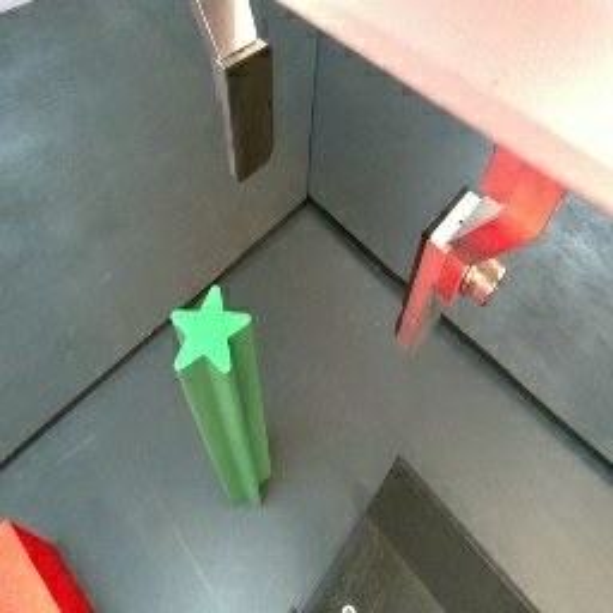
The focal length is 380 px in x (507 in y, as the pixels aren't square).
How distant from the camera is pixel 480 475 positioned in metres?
0.28

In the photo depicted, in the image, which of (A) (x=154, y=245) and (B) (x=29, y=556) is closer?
(B) (x=29, y=556)

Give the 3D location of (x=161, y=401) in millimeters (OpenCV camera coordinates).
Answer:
(-113, 57, 308)

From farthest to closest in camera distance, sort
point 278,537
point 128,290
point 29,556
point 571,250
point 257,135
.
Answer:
point 128,290, point 571,250, point 278,537, point 29,556, point 257,135

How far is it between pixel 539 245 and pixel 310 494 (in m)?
0.23

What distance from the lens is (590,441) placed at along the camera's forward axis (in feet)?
0.92

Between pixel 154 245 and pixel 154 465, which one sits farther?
pixel 154 245

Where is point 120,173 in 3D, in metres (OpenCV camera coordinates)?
(-0.149, -0.085, 0.311)

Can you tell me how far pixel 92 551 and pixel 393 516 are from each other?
20.7 cm

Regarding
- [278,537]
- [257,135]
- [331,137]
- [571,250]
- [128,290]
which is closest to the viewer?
[257,135]

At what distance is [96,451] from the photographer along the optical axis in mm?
289

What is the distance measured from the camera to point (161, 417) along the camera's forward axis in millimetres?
301

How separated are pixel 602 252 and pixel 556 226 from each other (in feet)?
0.10

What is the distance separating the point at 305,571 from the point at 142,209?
251 millimetres

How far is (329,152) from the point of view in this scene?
39.5 cm

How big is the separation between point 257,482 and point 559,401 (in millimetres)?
236

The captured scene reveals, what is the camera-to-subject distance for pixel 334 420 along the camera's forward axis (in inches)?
11.81

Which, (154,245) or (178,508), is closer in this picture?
(178,508)

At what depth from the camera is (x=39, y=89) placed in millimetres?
281

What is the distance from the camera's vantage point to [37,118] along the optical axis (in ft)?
0.92

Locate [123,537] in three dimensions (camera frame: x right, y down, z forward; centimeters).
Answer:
(-12.3, 12.0, 26.0)

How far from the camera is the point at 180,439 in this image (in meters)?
0.29

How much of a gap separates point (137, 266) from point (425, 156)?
0.869 feet
